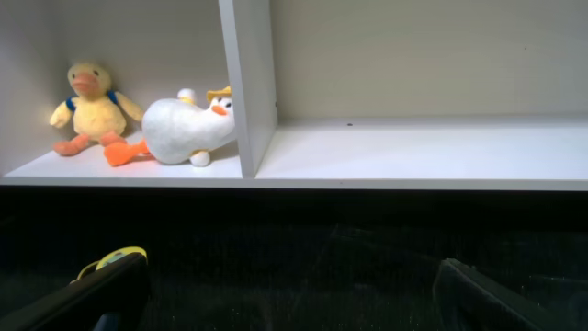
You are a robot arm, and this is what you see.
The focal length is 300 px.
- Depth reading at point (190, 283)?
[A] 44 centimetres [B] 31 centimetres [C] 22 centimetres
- B
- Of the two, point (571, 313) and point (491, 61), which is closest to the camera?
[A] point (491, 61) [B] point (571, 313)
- B
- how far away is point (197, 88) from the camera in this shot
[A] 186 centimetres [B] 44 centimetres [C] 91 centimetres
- B
